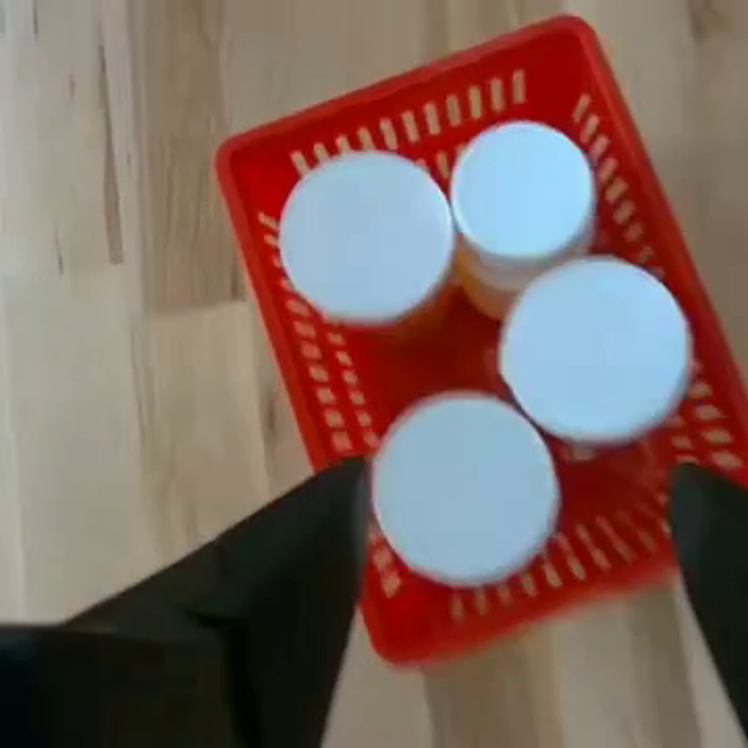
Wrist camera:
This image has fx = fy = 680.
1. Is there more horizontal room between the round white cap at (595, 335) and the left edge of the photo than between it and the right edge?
yes
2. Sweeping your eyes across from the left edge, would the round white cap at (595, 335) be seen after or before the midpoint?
after
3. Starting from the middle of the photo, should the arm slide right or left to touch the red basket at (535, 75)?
right
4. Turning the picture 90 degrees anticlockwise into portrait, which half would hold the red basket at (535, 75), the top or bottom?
top
